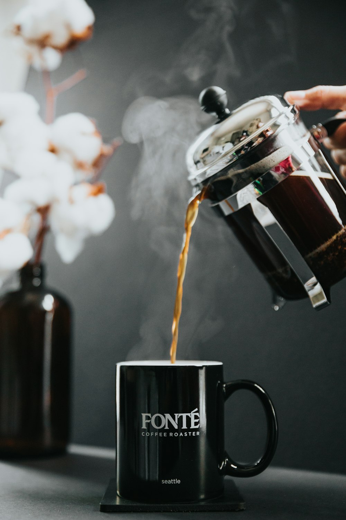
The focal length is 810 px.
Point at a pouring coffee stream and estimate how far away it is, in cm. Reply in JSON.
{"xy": [182, 266], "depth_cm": 71.5}
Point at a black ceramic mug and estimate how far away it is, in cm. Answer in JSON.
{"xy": [178, 431], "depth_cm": 59.8}
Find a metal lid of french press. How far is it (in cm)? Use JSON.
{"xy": [237, 133], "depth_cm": 61.8}
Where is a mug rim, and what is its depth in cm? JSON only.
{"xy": [169, 363], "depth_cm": 62.6}
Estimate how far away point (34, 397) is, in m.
0.820
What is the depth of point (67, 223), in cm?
83.9
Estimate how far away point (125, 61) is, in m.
0.939
